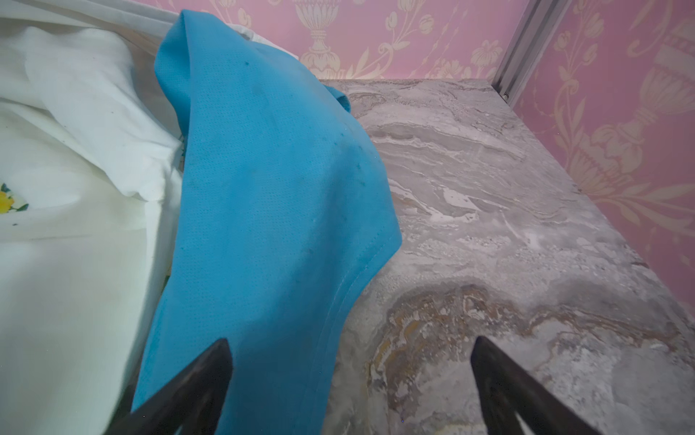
lateral offset of the blue cloth seen at (288, 236) from the gripper fingers? Roughly is fine. Spell it out. three centimetres to the left
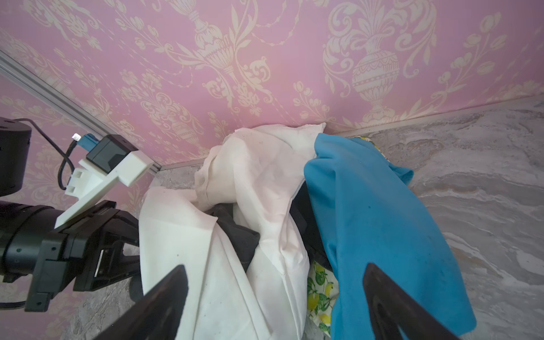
lateral offset of the blue cloth seen at (376, 224) from the gripper fingers? Roughly is fine. Spell it out. thirteen centimetres to the right
